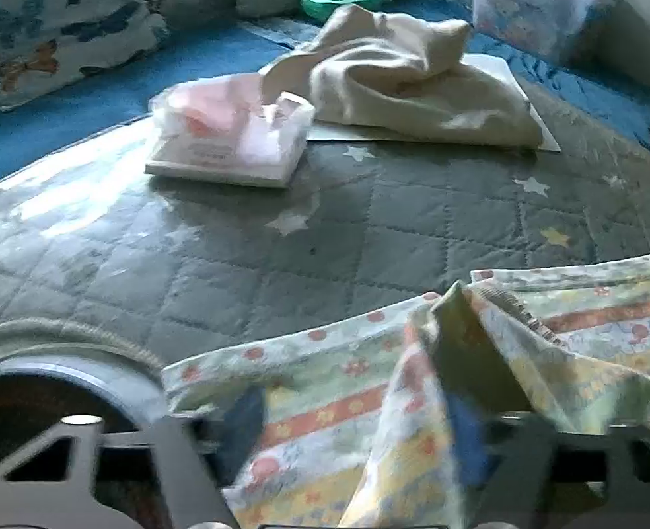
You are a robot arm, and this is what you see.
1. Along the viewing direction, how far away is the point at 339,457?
About 213mm.
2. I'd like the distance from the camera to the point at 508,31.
Somewhere near 1358mm.
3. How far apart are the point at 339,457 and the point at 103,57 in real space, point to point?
About 1554mm.
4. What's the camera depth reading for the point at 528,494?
It's 67mm away.
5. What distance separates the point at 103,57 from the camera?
It's about 1367mm away.
